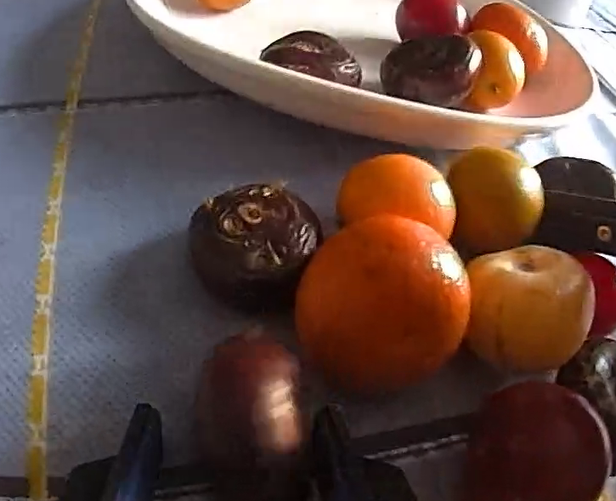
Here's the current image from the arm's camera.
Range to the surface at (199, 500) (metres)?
0.112 metres from the camera.
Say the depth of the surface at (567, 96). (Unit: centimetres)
About 24.1 centimetres.
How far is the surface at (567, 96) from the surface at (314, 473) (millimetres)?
Looks like 229 millimetres.
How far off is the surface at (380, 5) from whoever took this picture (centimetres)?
32.3 centimetres or so.
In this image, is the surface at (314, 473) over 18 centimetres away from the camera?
No.
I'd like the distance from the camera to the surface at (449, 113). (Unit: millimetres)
Approximately 172 millimetres.
